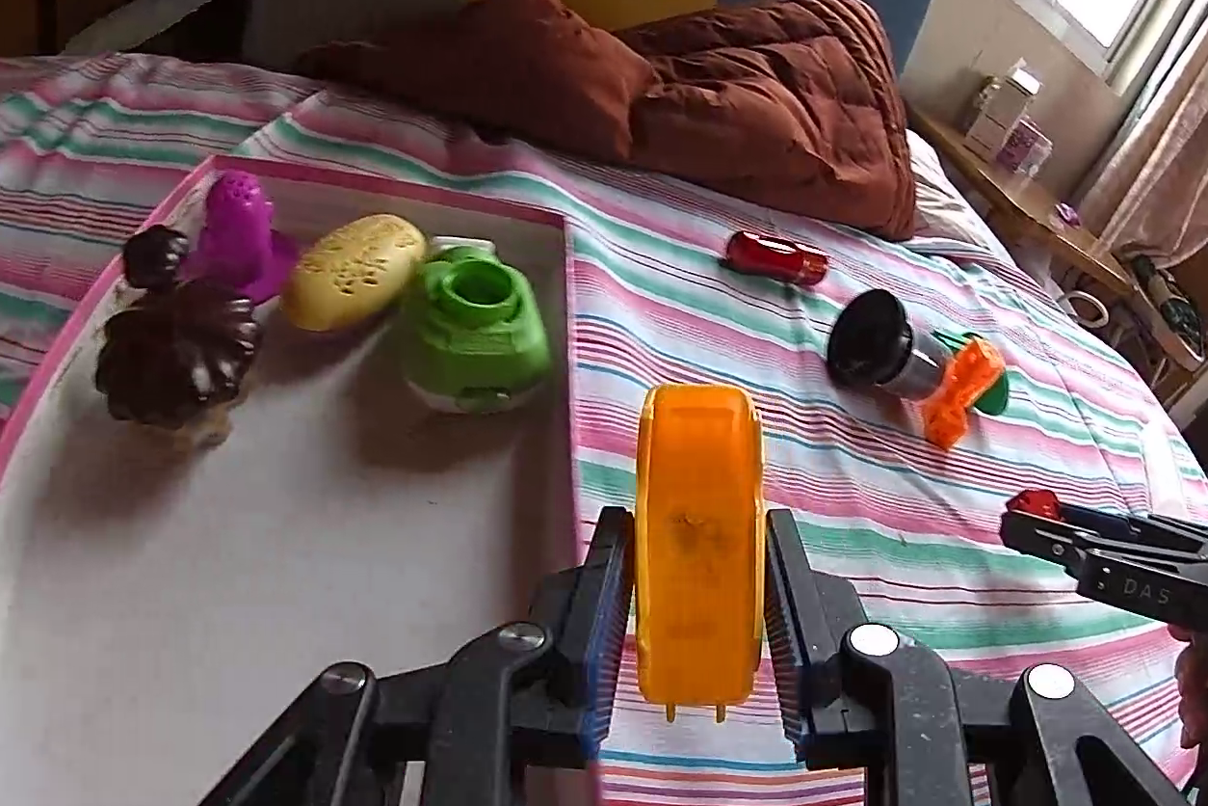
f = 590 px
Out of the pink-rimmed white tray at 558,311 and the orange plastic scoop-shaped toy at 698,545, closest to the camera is the orange plastic scoop-shaped toy.
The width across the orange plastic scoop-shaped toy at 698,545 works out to 1.0 inches.
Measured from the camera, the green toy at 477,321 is 7.3 inches away.
